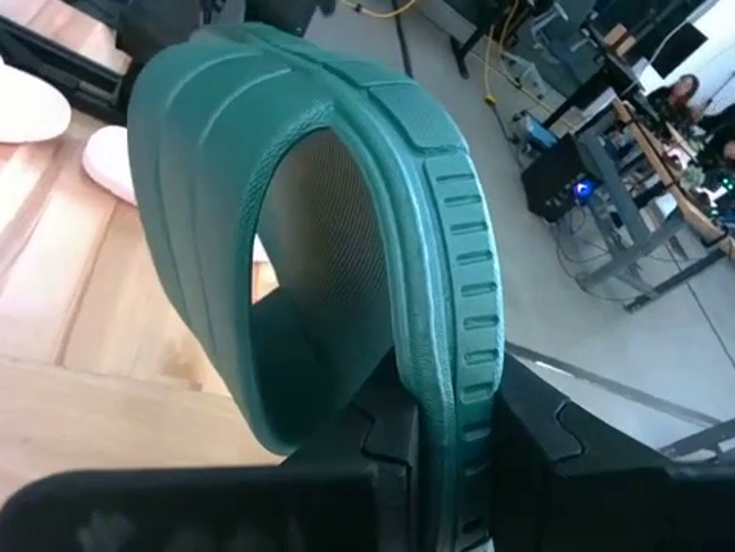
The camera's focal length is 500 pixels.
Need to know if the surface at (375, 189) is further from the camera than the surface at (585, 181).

no

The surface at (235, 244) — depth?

In this image, the depth of the surface at (235, 244) is roughly 109 mm.

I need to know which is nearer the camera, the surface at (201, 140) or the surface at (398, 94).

Weighing the surface at (201, 140) against the surface at (398, 94) for camera distance, the nearer is the surface at (398, 94).

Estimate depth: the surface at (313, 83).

Along the camera's viewing axis, the surface at (313, 83) is 101 mm out.

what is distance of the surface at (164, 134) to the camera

The z-distance from the camera to the surface at (164, 134) is 134 mm.

